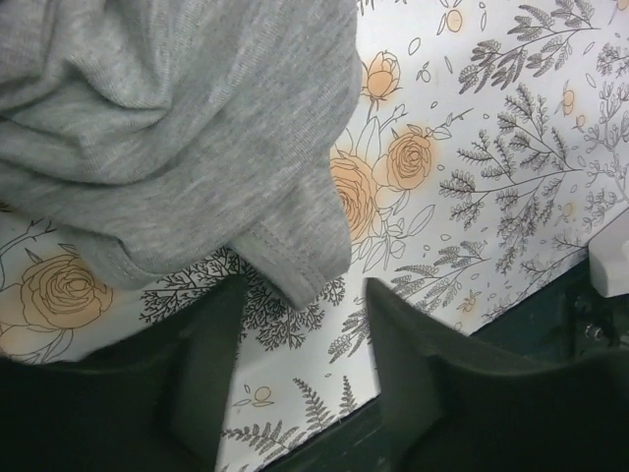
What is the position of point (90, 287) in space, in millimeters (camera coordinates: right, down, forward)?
(-73, 16, 130)

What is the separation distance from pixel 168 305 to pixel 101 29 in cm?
9.1

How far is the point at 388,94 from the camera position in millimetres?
165

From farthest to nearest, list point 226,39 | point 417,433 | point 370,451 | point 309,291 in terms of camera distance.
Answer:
point 370,451
point 309,291
point 226,39
point 417,433

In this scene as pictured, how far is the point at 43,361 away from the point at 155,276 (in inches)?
2.18

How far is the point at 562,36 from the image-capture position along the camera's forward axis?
206 mm

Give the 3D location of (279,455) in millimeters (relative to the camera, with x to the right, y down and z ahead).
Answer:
(-13, 104, 184)

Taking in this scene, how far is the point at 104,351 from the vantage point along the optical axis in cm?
7.9

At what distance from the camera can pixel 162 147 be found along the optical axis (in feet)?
0.37

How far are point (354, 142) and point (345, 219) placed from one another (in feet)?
0.13

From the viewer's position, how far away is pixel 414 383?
8.5cm

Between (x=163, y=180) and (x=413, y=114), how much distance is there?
0.11 metres

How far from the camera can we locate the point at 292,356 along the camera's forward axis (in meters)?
0.17

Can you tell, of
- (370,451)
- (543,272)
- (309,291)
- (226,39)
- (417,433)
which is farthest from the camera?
(543,272)

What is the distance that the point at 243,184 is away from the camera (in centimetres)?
11.9

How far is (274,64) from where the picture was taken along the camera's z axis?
0.12m

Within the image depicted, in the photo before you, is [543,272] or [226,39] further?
[543,272]

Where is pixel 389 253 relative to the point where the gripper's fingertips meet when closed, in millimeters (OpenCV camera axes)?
(41, -11, 36)

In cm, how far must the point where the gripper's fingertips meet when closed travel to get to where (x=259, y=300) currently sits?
2.2

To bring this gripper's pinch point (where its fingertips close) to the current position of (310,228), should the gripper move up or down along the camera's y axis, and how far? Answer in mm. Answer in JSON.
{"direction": "up", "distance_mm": 22}

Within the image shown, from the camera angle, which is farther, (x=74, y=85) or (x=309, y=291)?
(x=309, y=291)

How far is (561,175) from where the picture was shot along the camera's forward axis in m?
0.23

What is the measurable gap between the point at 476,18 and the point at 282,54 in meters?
0.12

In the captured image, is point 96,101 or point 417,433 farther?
point 96,101

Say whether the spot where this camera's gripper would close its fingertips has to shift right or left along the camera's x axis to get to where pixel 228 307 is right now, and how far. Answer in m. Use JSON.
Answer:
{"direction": "left", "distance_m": 0.024}

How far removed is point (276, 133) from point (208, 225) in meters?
0.04

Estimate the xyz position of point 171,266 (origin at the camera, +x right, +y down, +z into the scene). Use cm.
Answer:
(-3.9, 0.8, 11.2)
